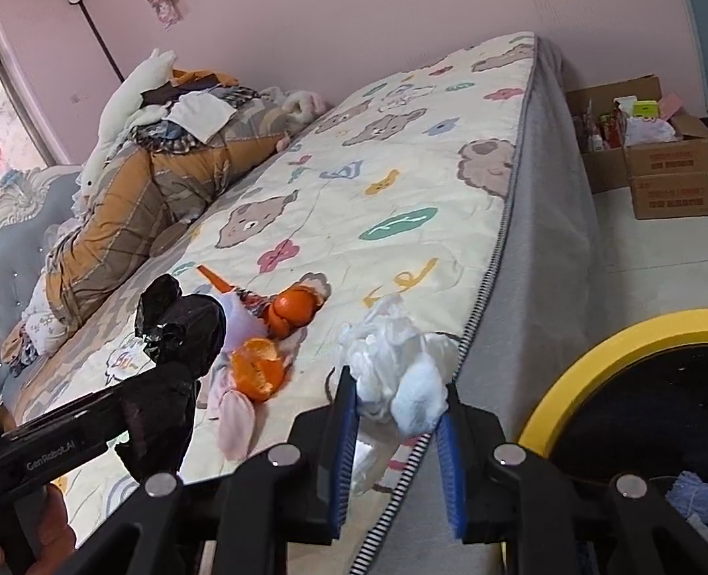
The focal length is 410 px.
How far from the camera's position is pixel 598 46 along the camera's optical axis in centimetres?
114.4

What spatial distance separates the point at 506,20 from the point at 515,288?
1.419 meters

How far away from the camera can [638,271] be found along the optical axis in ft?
2.976

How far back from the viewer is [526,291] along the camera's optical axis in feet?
1.149

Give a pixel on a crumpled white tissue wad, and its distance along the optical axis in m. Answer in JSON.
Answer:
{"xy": [395, 367], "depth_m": 0.112}

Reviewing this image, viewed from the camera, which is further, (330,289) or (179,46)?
(179,46)

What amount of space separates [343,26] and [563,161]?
1332mm

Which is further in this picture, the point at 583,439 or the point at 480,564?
the point at 583,439

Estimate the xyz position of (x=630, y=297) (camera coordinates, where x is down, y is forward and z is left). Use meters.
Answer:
(0.032, 0.869, -0.703)

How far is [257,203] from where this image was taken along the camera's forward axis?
95.8 cm

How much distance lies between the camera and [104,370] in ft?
2.187

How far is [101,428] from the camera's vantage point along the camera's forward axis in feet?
0.488

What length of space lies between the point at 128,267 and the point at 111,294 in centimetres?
11.8

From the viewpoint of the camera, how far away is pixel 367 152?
83.5cm

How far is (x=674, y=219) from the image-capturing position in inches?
37.37

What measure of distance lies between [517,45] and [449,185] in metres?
0.874

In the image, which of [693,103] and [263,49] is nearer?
[693,103]

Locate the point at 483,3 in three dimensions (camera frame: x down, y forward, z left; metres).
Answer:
(-1.096, 1.230, -0.470)
